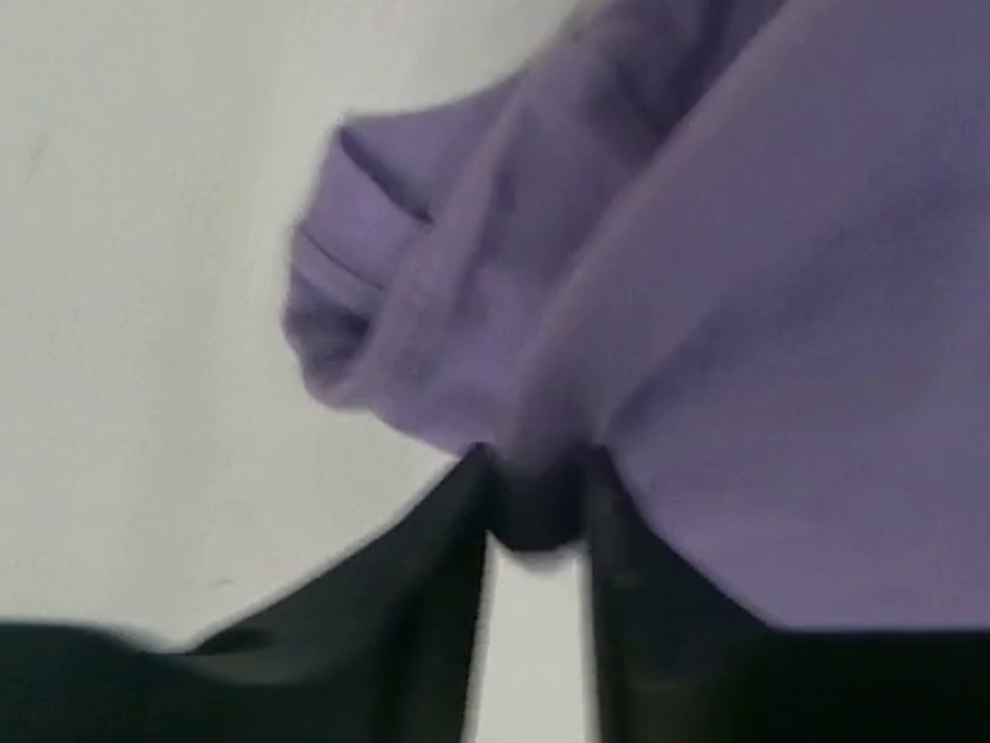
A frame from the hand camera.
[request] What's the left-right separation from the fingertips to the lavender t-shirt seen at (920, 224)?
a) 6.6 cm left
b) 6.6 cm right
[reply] b
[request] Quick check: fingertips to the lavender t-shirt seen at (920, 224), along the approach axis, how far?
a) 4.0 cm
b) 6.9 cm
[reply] a
